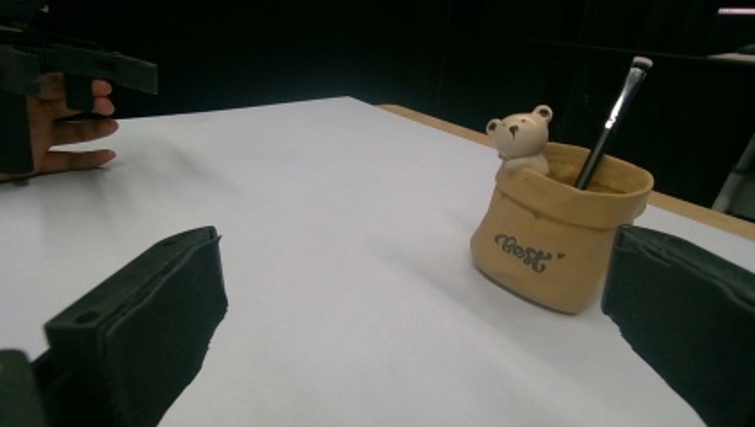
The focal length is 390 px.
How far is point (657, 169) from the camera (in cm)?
172.2
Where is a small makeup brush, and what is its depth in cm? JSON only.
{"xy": [640, 63], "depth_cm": 22.6}
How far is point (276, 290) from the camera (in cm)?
22.7
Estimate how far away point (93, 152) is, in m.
0.36
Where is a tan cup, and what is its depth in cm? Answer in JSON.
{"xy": [543, 235], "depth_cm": 20.4}
